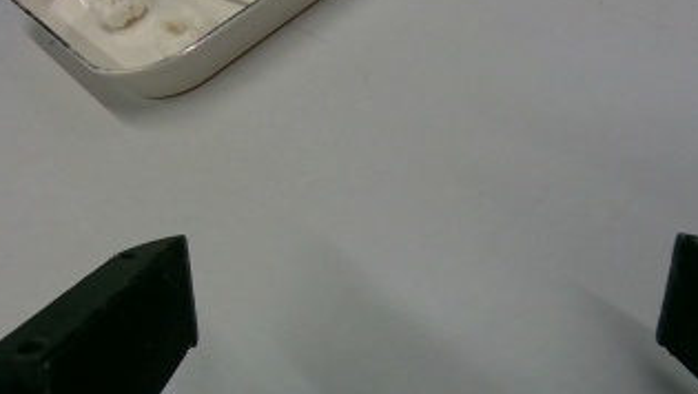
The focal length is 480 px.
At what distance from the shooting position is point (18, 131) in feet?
0.661

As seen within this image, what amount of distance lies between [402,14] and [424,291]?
121 millimetres

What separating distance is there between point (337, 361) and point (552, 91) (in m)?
0.106

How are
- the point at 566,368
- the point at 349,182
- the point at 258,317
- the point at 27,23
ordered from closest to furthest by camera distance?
the point at 566,368 < the point at 258,317 < the point at 349,182 < the point at 27,23

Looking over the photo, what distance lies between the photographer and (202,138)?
0.174m

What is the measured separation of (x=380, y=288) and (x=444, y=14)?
11.8cm

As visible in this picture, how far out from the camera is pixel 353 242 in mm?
132

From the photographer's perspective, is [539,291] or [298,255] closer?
[539,291]

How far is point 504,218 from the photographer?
12.6 centimetres

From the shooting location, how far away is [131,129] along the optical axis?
185 millimetres

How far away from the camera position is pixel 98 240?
0.155 metres

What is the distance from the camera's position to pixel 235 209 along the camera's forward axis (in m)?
0.150

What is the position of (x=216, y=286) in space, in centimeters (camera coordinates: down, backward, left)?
(2.5, -13.4, 3.6)

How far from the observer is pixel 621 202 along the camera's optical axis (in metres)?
0.121

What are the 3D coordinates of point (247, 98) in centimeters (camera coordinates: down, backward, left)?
(-3.6, -18.2, 3.7)

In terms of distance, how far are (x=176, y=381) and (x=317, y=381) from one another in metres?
0.036

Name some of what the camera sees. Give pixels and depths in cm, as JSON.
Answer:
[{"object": "tray", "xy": [187, 18], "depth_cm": 21.6}]

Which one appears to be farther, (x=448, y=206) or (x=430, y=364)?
(x=448, y=206)
